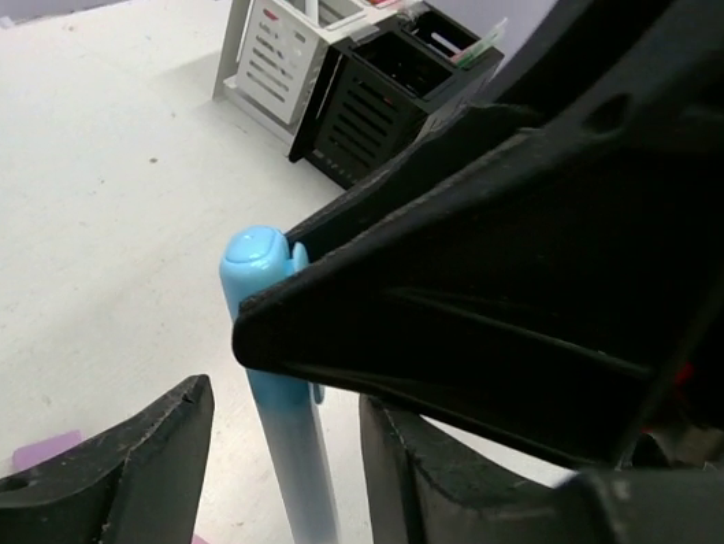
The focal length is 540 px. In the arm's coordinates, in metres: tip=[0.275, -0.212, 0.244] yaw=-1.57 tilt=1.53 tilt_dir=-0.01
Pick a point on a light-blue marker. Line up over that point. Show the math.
Light-blue marker: at (256, 261)
Where the gripper would land: (283, 389)
Error right in the picture ≈ -0.018 m
Error up in the picture ≈ 0.002 m
Picture right, in the arm's axes = (cos(yaw), sin(yaw)) = (cos(-1.57), sin(-1.57)) = (0.001, -1.000)
Picture up, in the arm's axes = (-sin(yaw), cos(yaw)) = (1.000, 0.001)
Move = error right × picture right + error up × picture up = -0.018 × (0.001, -1.000) + 0.002 × (1.000, 0.001) = (0.002, 0.018) m
Target = tip + move = (0.275, -0.212) + (0.002, 0.018) = (0.277, -0.194) m
Length of the move = √(0.002² + 0.018²) = 0.018 m
Lined up before moving (within 0.02 m)? 0.018 < 0.02, so yes
